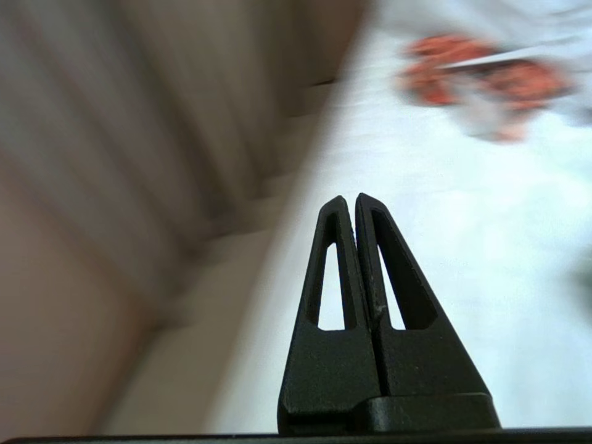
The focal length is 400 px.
(1) Give the depth of the surface at <450, 150> relative to the camera. Give it in cm. Roughly is fine. Return JSON.
Solution: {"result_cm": 87}
(2) Need to know the nearer one: the surface at <267, 155> or the surface at <512, 369>. Return JSON.
Solution: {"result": "surface at <512, 369>"}
(3) Quick check: how far is the surface at <565, 370> from the surface at <512, 369>? Give it in cm. Roughly is fine. Return JSON.
Solution: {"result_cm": 7}
(4) What's the length of the vector from the surface at <237, 74> to the surface at <428, 115>? Give it in cm. Roughly is fine. Return JSON.
Solution: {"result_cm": 95}
(5) Could you tell me how far apart the surface at <63, 49> and the surface at <267, 155> really are? Give it in cm. Roughly is fine. Return JSON.
Solution: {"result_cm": 98}
(6) In this picture, how far from the camera is the surface at <63, 49>? Give it in cm. Roughly is fine. Return JSON.
Solution: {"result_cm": 98}
(7) Is distance camera to the surface at <565, 370> smaller than 100 cm? Return JSON.
Solution: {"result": true}
